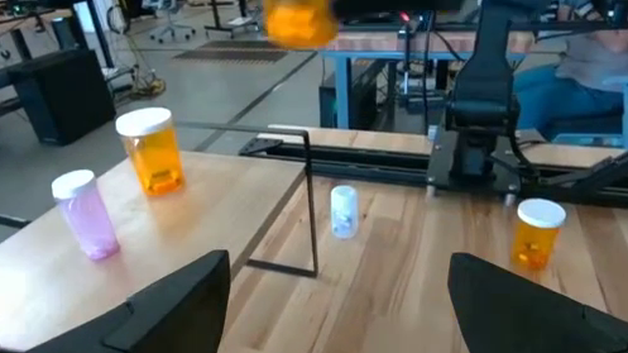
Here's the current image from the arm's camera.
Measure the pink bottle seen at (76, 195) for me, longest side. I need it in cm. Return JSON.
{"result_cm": 6.5}
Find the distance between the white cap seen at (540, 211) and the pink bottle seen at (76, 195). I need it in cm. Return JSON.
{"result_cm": 43.4}
